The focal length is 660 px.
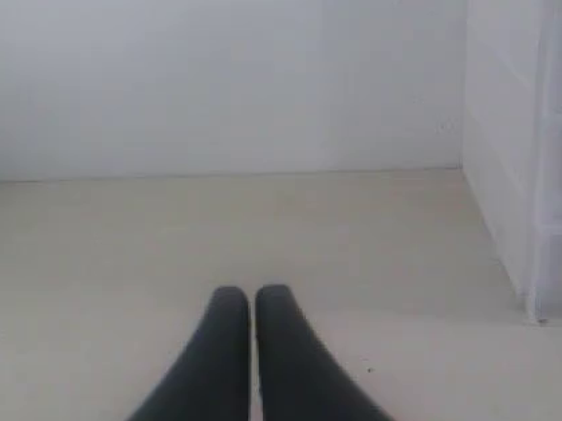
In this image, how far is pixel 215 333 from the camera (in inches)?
3.86

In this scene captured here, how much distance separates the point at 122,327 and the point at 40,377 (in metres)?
0.061

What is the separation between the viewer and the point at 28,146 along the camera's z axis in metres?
0.665

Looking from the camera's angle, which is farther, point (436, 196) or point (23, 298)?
point (436, 196)

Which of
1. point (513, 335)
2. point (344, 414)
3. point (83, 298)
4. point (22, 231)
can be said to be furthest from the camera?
point (22, 231)

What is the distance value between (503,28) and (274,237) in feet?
0.773

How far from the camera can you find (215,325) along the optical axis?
0.334 feet

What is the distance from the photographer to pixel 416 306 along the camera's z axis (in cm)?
45.5

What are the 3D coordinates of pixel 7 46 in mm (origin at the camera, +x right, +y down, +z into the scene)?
(-263, -157, 616)

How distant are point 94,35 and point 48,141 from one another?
12.6cm

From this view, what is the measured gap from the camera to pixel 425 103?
61.7 cm

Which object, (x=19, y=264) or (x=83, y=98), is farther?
(x=83, y=98)

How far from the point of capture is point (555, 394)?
1.240ft

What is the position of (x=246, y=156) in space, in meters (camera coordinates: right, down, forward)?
(-0.035, -0.054, 0.656)

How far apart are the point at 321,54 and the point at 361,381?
319mm

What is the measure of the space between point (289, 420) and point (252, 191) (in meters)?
0.554

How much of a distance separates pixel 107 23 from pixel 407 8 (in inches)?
10.75

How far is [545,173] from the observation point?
41.1cm

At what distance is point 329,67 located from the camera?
1.988ft

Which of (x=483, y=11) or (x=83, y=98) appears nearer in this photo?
(x=483, y=11)

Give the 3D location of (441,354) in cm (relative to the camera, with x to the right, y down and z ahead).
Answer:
(9.6, 8.6, 41.1)

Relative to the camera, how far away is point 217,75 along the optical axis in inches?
24.29

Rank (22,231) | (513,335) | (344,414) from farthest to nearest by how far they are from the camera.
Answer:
1. (22,231)
2. (513,335)
3. (344,414)
